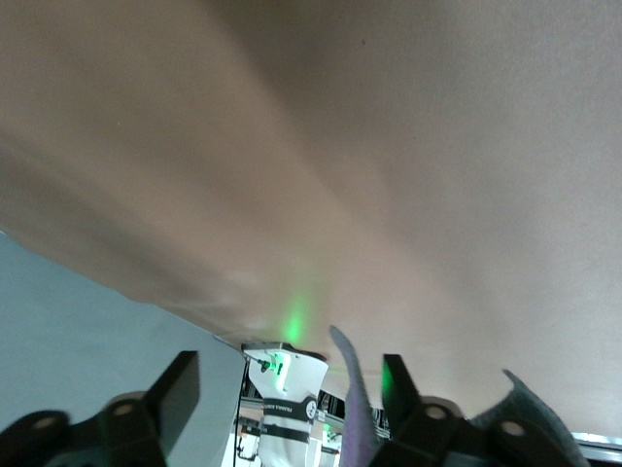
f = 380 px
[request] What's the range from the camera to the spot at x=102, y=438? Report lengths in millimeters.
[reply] about 104 mm
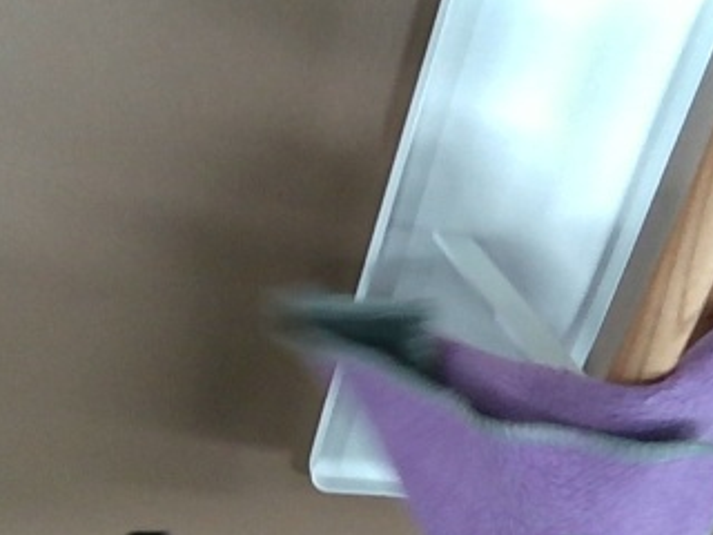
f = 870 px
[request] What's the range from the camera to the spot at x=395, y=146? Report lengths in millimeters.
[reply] about 318 mm
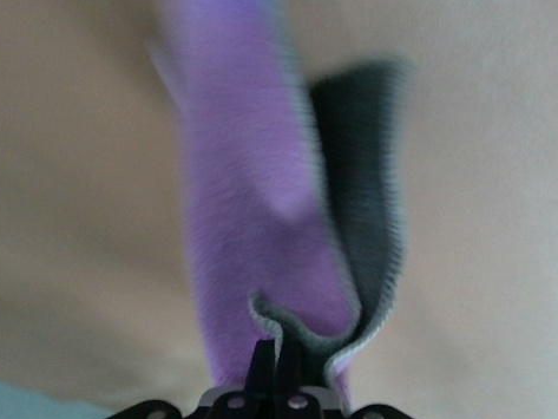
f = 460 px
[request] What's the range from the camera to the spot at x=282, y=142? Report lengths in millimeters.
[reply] about 221 mm
